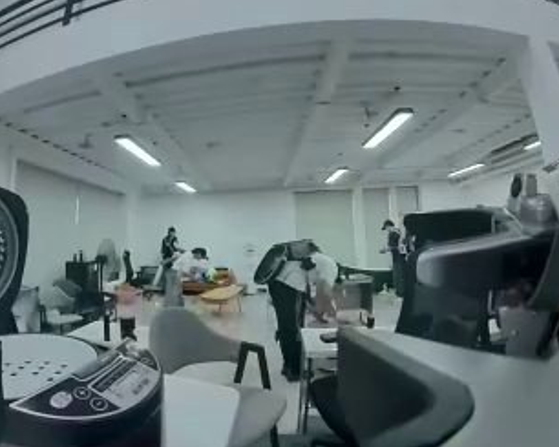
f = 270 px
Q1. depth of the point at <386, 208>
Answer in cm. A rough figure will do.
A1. 645

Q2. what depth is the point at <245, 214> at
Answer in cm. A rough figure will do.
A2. 604

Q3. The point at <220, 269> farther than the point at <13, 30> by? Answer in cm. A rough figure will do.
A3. 447

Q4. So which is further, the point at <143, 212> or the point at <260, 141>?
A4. point at <143, 212>

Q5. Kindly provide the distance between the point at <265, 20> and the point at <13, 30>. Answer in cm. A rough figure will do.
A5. 254

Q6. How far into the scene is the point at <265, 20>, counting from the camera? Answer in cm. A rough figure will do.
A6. 145

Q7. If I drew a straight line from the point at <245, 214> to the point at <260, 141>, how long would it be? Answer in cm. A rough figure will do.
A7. 231

